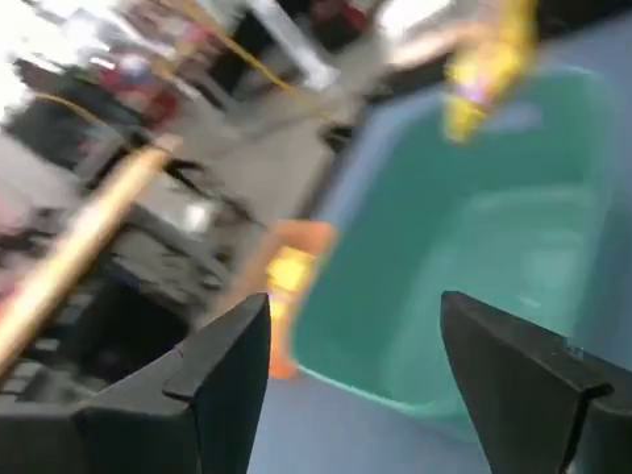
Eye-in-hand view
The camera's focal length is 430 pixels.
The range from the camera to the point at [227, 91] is 4.71 m.
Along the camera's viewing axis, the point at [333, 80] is 3.91 m out.
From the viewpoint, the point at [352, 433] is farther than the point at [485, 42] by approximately 0.21 m.
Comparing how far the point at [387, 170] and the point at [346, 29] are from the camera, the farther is the point at [346, 29].
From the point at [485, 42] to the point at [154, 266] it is 2.99 m.
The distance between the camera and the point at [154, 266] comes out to 2.90 m.
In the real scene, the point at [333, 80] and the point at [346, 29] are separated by 0.58 m, point to point.
